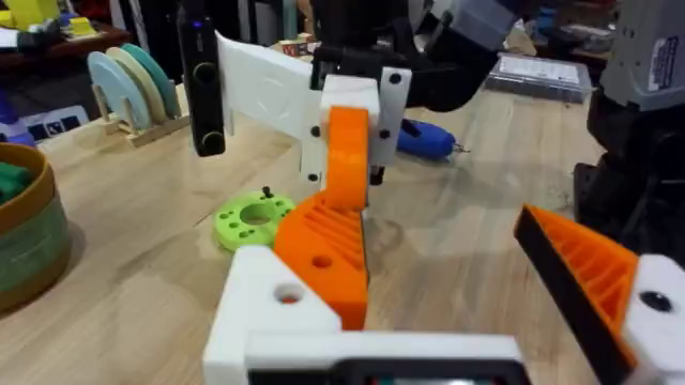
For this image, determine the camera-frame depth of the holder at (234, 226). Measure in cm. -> 40.5 cm
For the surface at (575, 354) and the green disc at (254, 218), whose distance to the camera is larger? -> the green disc at (254, 218)
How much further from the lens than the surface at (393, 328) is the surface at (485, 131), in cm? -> 31.4 cm
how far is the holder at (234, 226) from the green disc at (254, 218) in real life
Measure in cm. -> 3.0 cm
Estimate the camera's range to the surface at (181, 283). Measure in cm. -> 36.0 cm
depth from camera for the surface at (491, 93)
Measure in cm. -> 78.2 cm
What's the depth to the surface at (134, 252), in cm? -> 38.9 cm
